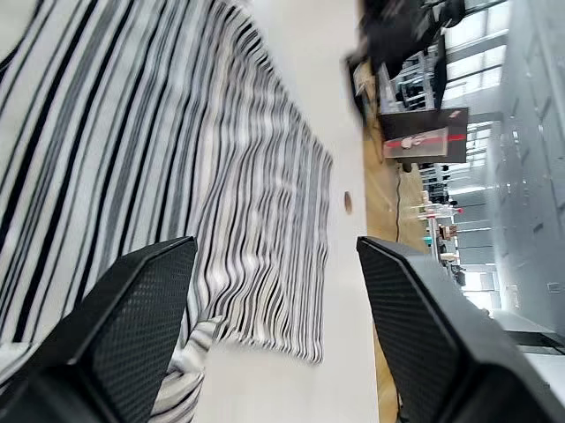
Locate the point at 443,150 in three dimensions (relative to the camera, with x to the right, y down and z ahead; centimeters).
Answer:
(50.1, -23.8, 82.6)

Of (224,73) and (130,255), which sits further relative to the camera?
(224,73)

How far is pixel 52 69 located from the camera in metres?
0.14

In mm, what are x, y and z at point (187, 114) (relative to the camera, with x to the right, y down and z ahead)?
(-71, -87, 206)

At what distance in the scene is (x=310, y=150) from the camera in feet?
1.28

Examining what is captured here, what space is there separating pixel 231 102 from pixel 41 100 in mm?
148

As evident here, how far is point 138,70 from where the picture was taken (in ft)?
0.58

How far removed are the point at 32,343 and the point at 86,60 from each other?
0.15 m

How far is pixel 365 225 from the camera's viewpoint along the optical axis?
61.0 cm

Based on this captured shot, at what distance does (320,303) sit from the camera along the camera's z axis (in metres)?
0.37

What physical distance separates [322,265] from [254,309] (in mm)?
162

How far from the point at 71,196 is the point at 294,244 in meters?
0.23

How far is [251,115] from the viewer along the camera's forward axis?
274mm

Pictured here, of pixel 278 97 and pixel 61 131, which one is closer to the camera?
pixel 61 131

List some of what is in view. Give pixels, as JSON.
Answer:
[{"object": "red band", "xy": [456, 137]}]

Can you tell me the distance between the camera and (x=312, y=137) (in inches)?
15.68

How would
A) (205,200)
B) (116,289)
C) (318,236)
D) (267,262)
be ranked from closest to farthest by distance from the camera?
1. (116,289)
2. (205,200)
3. (267,262)
4. (318,236)

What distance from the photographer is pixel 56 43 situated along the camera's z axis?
5.57 inches
